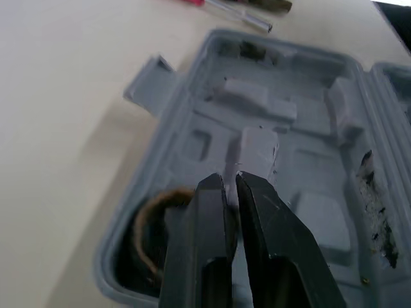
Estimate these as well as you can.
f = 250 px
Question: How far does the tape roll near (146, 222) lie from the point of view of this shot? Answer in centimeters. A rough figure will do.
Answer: approx. 10cm

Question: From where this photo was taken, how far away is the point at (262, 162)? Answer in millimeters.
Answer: approx. 122mm

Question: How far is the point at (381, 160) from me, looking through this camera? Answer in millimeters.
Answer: approx. 125mm

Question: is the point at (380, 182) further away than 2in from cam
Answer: yes

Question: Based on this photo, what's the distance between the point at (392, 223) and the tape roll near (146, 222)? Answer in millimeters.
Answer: approx. 102mm

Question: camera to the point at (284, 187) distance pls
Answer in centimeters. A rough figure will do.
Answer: approx. 13cm

